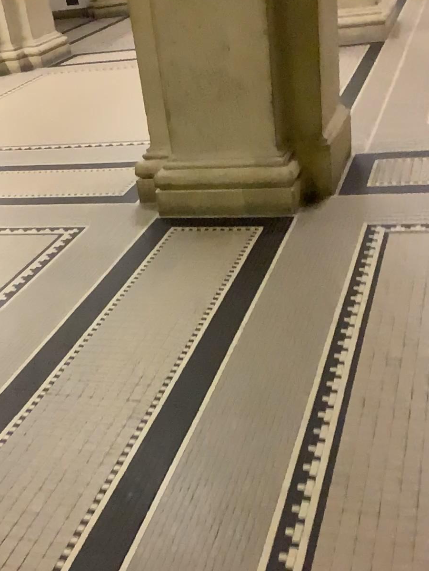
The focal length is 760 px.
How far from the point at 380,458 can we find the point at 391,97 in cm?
363

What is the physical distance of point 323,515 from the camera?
1.84 m

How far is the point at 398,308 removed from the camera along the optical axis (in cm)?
270

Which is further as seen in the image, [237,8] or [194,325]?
[237,8]

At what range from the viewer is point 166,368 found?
2.52 metres

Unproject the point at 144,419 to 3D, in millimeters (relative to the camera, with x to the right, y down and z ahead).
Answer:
(-211, 406, 2272)

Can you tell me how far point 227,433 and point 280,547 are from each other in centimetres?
47

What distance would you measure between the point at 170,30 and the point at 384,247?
1.40 metres

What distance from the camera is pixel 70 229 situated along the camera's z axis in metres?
3.82

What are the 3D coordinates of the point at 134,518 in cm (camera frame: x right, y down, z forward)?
(-20, 60, 189)

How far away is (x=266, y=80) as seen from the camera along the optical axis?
3.45 m

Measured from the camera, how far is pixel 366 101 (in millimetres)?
5133

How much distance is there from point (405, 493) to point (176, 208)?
2201 mm

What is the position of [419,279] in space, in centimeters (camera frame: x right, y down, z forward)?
(76, -2, 286)

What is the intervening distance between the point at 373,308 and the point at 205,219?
1225mm

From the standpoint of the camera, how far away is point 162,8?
351cm

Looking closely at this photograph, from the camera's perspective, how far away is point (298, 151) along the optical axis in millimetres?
3711

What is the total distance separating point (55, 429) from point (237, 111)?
189cm

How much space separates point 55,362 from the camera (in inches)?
104
